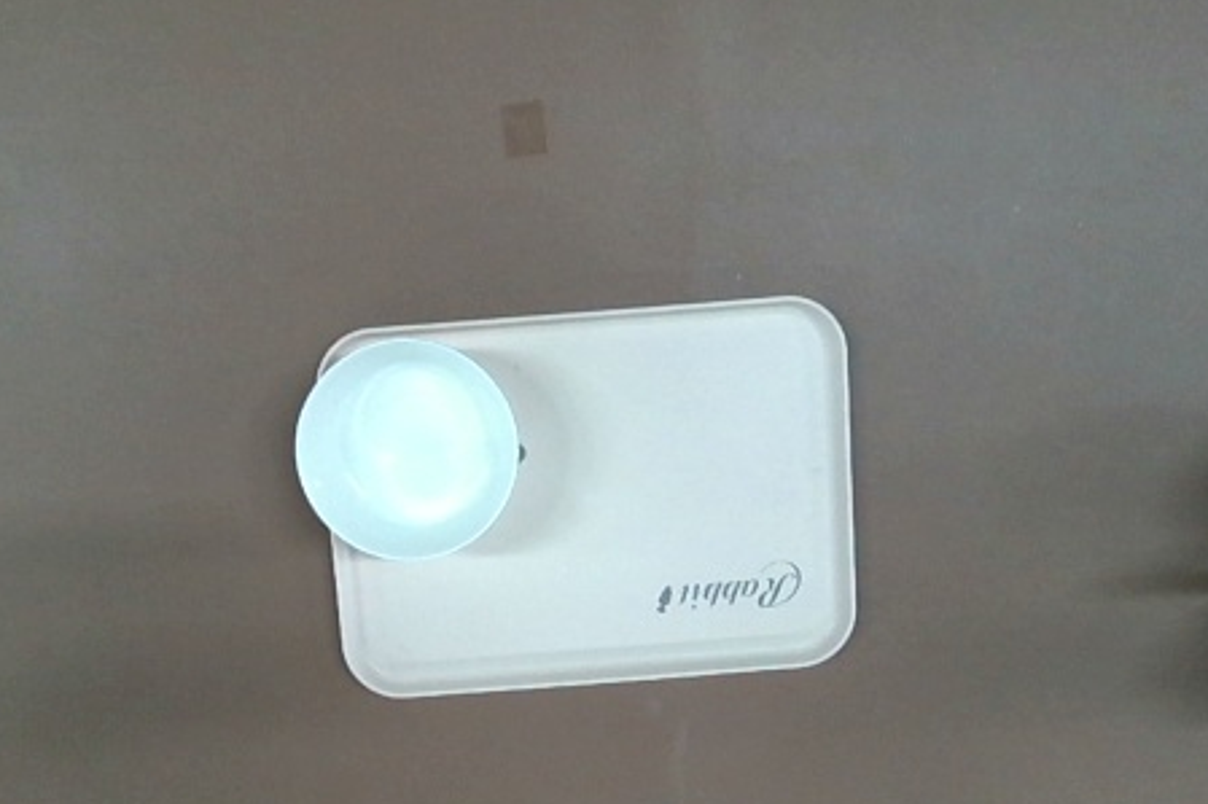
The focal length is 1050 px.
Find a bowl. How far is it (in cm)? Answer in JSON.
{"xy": [410, 439], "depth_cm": 59.1}
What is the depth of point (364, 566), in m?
0.62
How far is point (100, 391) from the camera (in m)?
0.61
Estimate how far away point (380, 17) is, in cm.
58.1
